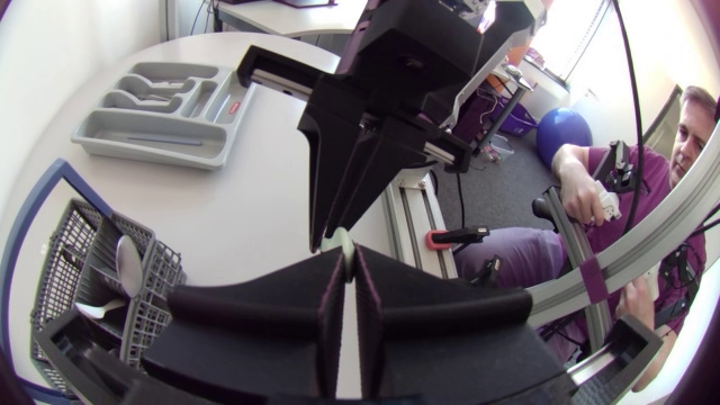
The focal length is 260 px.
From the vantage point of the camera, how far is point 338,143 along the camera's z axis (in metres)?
0.13

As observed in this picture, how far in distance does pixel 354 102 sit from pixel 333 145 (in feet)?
0.09

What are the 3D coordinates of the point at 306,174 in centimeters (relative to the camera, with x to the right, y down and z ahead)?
(-7.1, -1.4, 41.9)

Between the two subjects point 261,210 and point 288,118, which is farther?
point 288,118

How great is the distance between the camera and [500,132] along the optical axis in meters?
2.20

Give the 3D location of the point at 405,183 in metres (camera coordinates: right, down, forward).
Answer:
(0.090, 0.001, 0.403)

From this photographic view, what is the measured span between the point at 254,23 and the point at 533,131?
3292mm

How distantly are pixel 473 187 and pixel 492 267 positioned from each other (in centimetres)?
143.4

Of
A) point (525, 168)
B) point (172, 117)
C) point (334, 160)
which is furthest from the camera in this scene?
point (525, 168)

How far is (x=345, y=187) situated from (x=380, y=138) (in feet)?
0.11

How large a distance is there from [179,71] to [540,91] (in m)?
3.36

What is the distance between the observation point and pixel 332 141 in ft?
0.42

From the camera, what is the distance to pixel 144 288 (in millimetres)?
157

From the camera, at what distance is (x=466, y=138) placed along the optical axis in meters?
1.72

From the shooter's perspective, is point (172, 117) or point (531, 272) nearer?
point (172, 117)

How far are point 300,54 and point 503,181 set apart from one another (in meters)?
1.74

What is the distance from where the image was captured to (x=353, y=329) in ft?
0.95

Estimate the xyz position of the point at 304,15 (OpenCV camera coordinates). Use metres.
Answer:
(-0.206, -0.770, 0.973)

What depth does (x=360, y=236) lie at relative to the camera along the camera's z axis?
37.6 centimetres

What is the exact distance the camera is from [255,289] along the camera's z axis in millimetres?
49

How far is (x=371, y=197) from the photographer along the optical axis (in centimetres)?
14.2

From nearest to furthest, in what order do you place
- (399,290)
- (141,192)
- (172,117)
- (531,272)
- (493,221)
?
(399,290) → (141,192) → (172,117) → (531,272) → (493,221)

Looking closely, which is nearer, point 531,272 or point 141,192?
point 141,192
